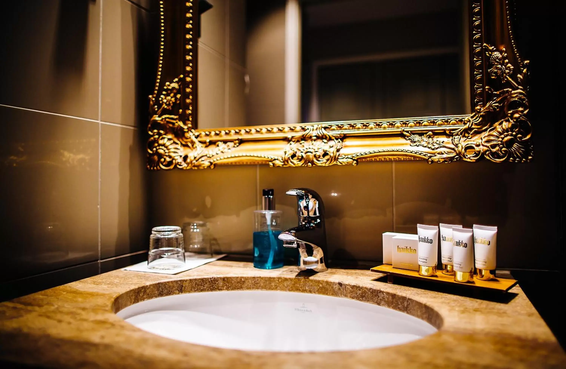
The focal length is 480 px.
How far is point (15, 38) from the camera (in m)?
0.86
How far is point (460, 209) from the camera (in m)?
0.97
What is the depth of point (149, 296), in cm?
89.8
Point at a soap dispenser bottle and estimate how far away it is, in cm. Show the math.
Position in the image: (268, 234)
Opposite edges: (267, 189), (268, 268)
Apparent size = √((268 − 267)² + (268 − 189)²) = 79 px
True size ≈ 16.5 cm
Distance = focal length × true size / apparent size = 480 × 16.5 / 79 = 100.3 cm
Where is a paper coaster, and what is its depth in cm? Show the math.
Position in the image: (176, 270)
Opposite edges: (121, 269), (224, 256)
Apparent size = √((224 − 121)² + (269 − 256)²) = 104 px
True size ≈ 22.2 cm
Distance = focal length × true size / apparent size = 480 × 22.2 / 104 = 102.5 cm
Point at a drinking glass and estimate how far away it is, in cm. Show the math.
Position in the image: (166, 248)
Opposite edges: (163, 270), (168, 226)
Apparent size = √((168 − 163)² + (270 − 226)²) = 44 px
True size ≈ 9.4 cm
Distance = focal length × true size / apparent size = 480 × 9.4 / 44 = 102.5 cm
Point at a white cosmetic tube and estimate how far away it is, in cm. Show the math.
Position in the image: (463, 254)
Opposite edges: (462, 228), (463, 282)
Apparent size = √((463 − 462)² + (282 − 228)²) = 54 px
True size ≈ 9.2 cm
Distance = focal length × true size / apparent size = 480 × 9.2 / 54 = 81.8 cm
